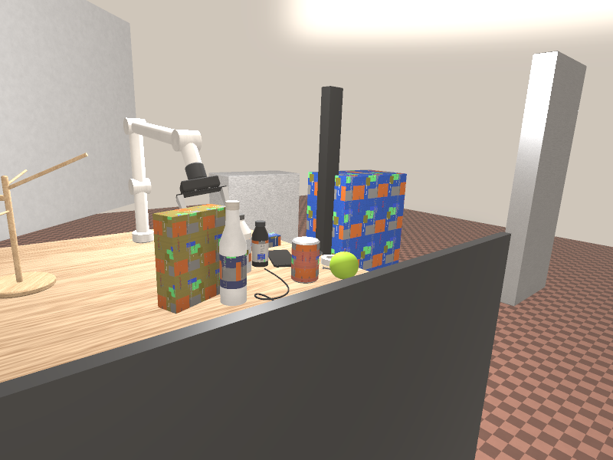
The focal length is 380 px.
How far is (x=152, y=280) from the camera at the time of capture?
3.224 ft

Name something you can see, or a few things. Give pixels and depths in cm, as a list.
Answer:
- phone (280, 257): 118.1 cm
- bottle (233, 258): 82.8 cm

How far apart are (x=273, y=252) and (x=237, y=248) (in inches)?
16.24

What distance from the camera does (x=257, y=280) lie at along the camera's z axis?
3.305 feet

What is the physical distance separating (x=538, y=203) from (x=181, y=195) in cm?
230.0

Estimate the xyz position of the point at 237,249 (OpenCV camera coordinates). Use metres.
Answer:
(-0.150, 0.042, 0.827)

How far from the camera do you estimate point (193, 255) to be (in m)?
0.823

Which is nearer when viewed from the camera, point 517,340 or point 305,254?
point 305,254

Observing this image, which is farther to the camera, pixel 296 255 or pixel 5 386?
pixel 296 255

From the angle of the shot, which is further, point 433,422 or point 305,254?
point 305,254

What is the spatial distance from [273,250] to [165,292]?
49.3cm

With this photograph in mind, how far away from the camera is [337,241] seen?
274.5cm

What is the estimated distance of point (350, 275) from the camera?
1.016 metres

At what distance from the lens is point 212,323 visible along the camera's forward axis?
377mm

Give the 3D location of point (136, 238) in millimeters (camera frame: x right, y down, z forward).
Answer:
(-585, 30, 1310)

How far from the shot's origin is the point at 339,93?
2.558 metres

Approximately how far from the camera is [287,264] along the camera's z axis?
112.6 cm

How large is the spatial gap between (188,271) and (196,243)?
6.3cm
